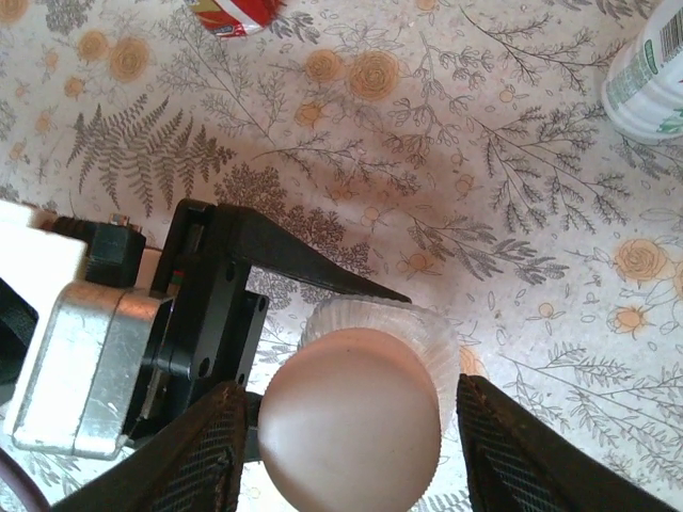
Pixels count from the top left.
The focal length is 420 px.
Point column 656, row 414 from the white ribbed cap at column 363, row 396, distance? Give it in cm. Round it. Roughly 26 cm in a straight line.
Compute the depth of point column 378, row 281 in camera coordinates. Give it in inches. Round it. 12 in, roughly.
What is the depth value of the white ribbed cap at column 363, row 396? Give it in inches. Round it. 3 in or so.
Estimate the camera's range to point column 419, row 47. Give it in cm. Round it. Depth: 30 cm.
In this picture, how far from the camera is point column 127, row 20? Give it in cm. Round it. I'd estimate 36 cm.
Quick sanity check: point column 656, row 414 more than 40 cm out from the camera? No
